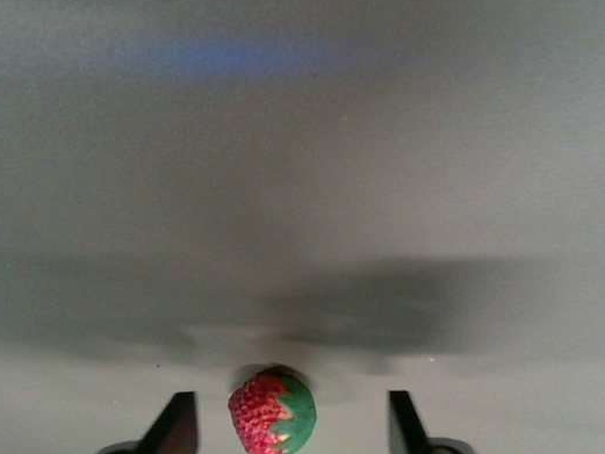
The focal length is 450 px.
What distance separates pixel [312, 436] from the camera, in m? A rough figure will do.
0.22 m
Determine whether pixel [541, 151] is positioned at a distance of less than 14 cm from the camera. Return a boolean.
true
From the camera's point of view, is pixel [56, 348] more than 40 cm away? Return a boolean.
false
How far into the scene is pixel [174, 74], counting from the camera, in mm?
106 mm
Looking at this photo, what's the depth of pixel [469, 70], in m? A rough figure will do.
0.10 m
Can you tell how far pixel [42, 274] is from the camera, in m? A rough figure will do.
0.16 m
